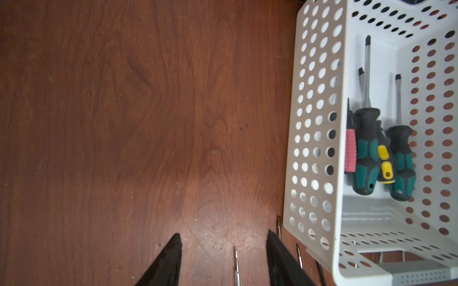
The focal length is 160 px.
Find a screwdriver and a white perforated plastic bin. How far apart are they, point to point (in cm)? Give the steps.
Screwdriver: pixel (401, 188), depth ~ 22.2 cm
White perforated plastic bin: pixel (347, 216), depth ~ 22.8 cm
Difference in the image plane ~ 8.0 cm
Depth difference = 22.8 - 22.2 = 0.6 cm
Distance = sqrt(difference in the image plane**2 + depth difference**2) = sqrt(8.0**2 + 0.6**2) = 8.0 cm
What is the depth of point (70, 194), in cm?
15.7
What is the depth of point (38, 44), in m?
0.155
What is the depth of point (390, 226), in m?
0.236
